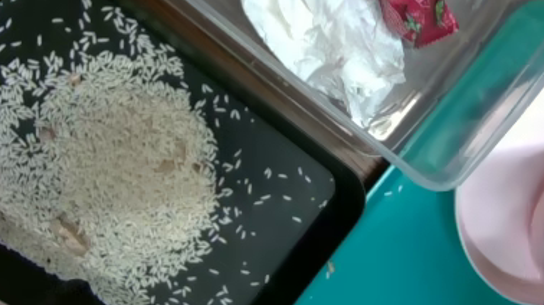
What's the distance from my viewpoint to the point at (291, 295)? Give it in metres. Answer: 0.34 metres.
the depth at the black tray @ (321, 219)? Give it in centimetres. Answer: 34 centimetres.
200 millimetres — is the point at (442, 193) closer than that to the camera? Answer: No.
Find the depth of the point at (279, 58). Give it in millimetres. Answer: 306 millimetres.
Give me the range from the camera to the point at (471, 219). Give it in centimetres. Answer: 35 centimetres.
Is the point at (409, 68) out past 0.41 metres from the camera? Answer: No.
